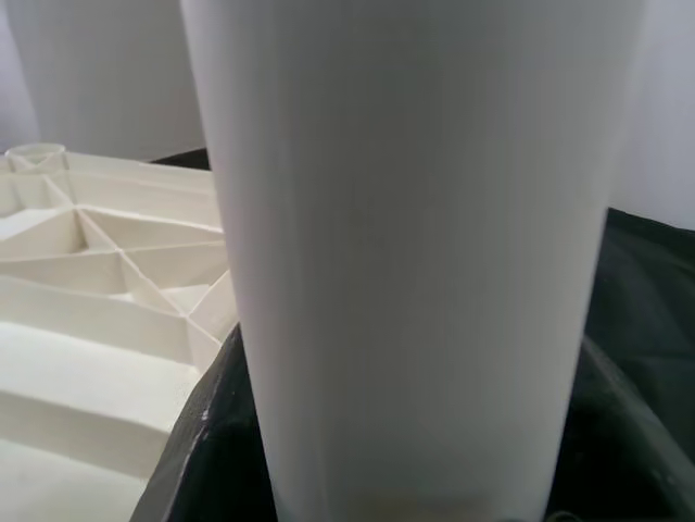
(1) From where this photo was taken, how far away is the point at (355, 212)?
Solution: 4.4 centimetres.
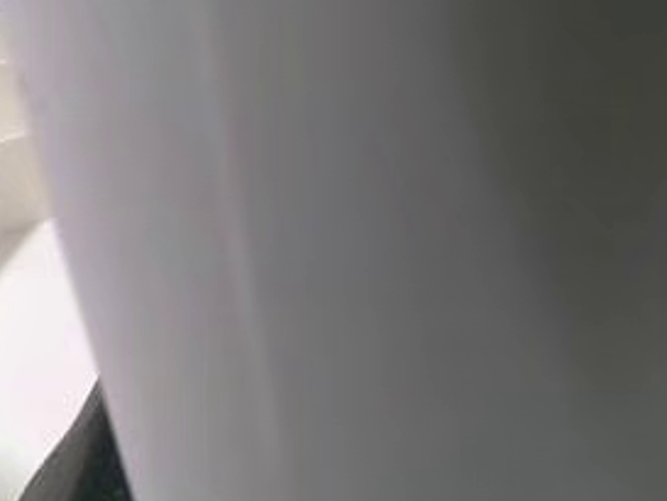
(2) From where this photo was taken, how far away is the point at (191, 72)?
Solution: 4.6 centimetres.
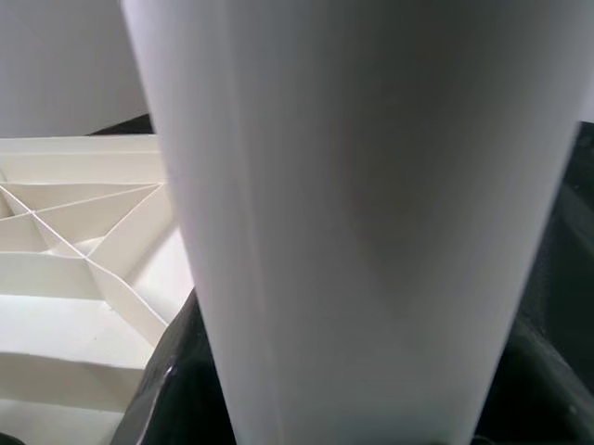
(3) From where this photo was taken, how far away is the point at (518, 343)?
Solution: 6.0 centimetres.
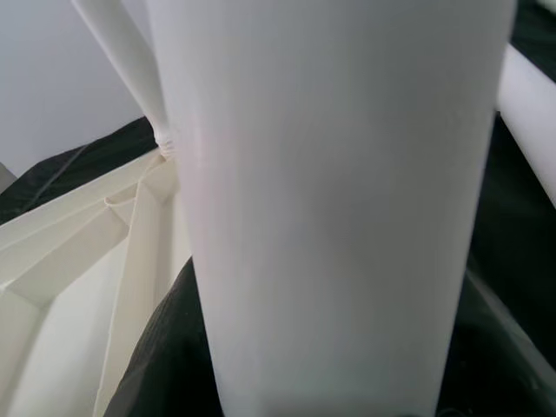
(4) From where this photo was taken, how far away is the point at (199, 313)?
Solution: 6.4 centimetres.
